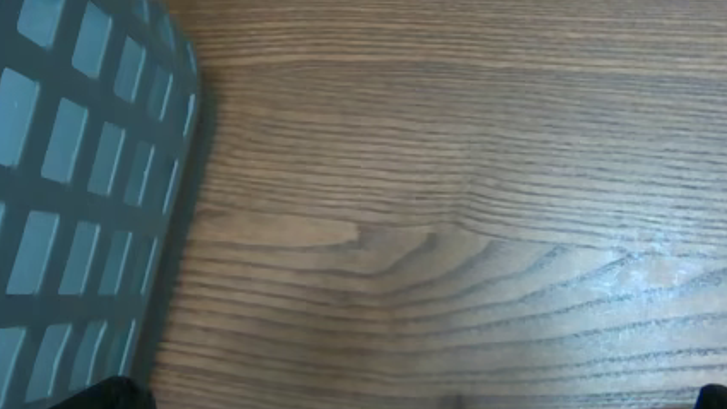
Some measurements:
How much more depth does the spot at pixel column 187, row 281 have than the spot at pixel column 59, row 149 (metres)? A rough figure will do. About 0.11 meters
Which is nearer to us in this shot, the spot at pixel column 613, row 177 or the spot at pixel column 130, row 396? The spot at pixel column 130, row 396
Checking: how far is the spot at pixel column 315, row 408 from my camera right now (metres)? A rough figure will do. About 0.27 meters
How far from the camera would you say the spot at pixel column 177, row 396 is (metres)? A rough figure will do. About 0.29 meters
